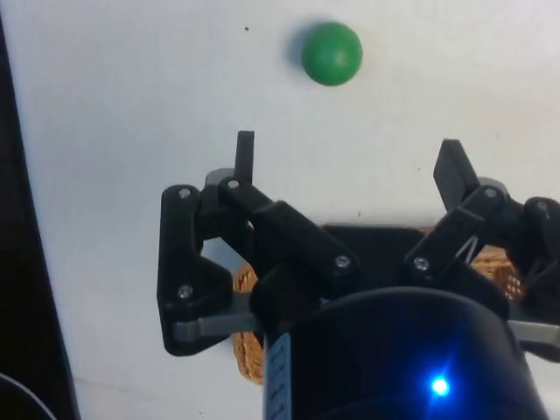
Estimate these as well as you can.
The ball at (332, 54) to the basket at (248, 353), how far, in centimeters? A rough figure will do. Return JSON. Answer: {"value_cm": 31}
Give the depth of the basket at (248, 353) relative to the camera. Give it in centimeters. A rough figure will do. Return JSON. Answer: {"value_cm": 54}
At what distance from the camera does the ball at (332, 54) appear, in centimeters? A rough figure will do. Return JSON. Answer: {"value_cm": 36}
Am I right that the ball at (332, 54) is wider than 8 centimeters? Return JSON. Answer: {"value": false}
